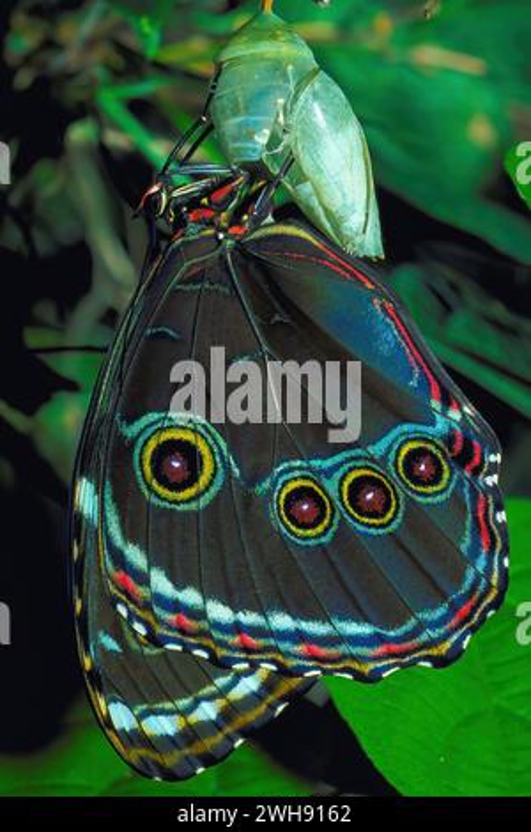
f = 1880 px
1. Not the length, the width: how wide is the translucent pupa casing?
Approx. 16 mm.
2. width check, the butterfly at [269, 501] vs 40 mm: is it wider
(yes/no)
Yes.
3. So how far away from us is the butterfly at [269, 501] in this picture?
Approx. 244 mm.
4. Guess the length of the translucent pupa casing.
Approx. 32 mm.
